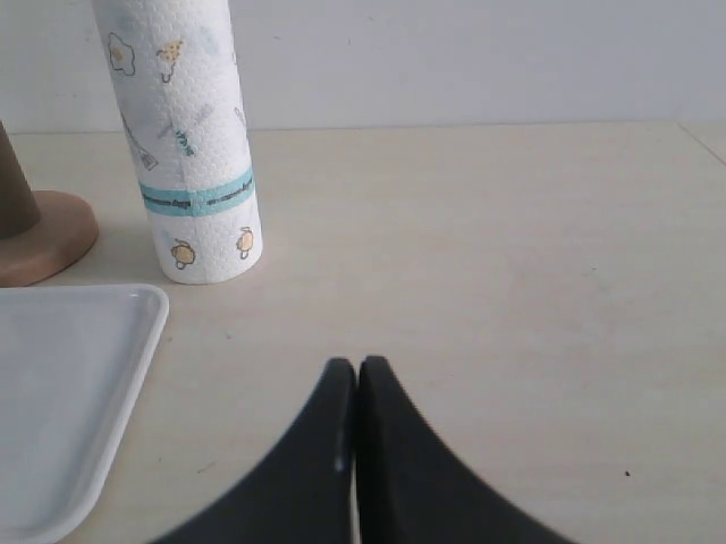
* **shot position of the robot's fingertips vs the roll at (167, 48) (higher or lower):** lower
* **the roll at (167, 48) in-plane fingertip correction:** left: 0.111 m, then up: 0.067 m
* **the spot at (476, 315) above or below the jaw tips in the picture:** above
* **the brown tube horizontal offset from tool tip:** left: 0.273 m
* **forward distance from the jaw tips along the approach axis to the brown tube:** 0.342 m
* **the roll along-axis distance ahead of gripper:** 0.254 m
